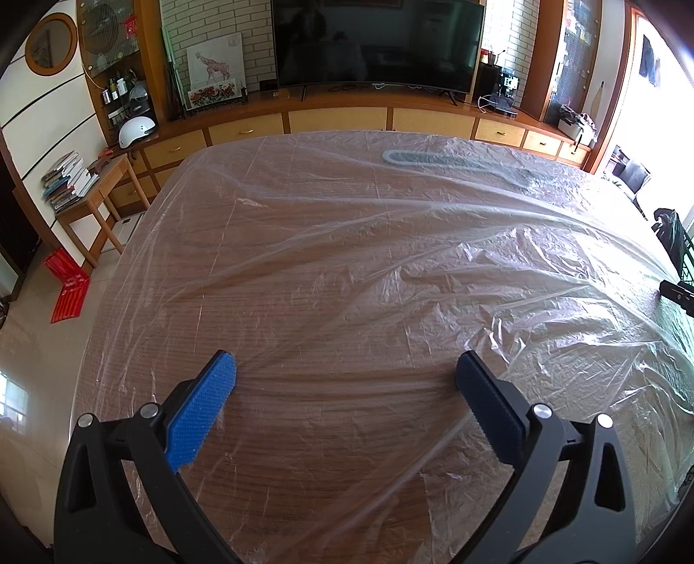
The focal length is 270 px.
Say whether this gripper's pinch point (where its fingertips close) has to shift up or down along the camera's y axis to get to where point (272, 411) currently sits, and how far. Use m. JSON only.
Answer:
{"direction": "down", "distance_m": 0.019}

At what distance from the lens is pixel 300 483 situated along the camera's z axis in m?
0.084

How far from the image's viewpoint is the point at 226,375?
99 mm

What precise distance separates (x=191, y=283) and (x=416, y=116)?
5.061ft

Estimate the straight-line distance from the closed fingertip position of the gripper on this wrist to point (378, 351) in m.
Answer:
0.020

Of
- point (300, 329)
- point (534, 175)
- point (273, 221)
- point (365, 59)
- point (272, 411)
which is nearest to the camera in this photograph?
point (272, 411)

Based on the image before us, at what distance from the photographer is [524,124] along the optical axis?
1.272 meters

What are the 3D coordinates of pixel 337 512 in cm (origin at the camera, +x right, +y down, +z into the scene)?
(-0.3, 9.0, 7.6)

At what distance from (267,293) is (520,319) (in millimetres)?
141

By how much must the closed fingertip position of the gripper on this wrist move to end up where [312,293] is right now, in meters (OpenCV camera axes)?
(-0.016, -0.030, 0.005)

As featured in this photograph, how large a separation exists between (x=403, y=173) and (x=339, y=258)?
10.9 cm

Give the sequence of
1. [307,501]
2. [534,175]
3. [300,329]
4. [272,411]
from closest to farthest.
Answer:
[307,501] < [272,411] < [300,329] < [534,175]

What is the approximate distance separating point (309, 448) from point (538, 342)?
129 millimetres

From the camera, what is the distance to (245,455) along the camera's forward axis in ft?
0.292

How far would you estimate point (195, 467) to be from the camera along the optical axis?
0.082m

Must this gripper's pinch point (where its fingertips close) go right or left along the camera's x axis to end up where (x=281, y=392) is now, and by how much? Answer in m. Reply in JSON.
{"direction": "left", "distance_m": 0.027}

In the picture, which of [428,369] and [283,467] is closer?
[283,467]

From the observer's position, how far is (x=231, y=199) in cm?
18.4

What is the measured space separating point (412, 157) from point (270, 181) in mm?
130

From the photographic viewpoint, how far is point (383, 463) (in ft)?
0.292

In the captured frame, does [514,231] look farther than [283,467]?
Yes

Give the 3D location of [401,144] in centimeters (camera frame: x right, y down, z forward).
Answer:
(5.7, -14.1, 24.1)

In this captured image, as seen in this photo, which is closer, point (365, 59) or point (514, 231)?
point (514, 231)

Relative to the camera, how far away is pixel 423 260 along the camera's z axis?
0.150m

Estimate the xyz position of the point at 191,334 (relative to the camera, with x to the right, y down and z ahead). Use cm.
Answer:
(-7.9, 2.6, 12.0)

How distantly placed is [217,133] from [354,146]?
4.458 ft

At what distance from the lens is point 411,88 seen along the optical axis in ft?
4.599
